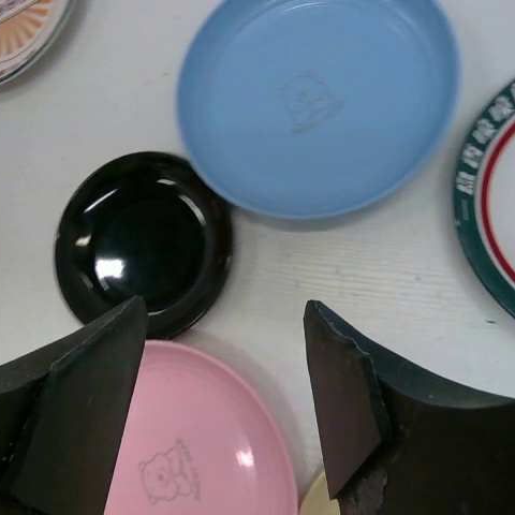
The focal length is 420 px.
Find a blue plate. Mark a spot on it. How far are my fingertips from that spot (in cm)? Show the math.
Where the fingertips would meet: at (223, 310), depth ~ 14.9 cm
Blue plate: at (313, 104), depth ~ 31.7 cm
Ahead = object depth - fingertip depth = 31.7 - 14.9 = 16.8 cm
Right of the fingertips ~ 6.1 cm
Down from the fingertips ~ -13.7 cm
Distance = sqrt(ahead**2 + right**2 + down**2) = sqrt(16.8**2 + 6.1**2 + (-13.7)**2) = 22.5 cm
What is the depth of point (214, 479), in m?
0.30
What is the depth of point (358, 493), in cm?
8.3
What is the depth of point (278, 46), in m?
0.33
